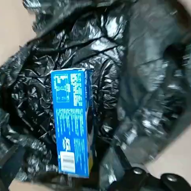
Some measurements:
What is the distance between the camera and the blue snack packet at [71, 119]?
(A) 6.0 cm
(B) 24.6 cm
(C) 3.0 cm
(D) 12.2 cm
(B)
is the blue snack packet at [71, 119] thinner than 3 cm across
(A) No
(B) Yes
(A)
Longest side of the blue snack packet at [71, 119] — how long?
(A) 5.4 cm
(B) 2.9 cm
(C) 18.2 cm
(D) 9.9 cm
(C)
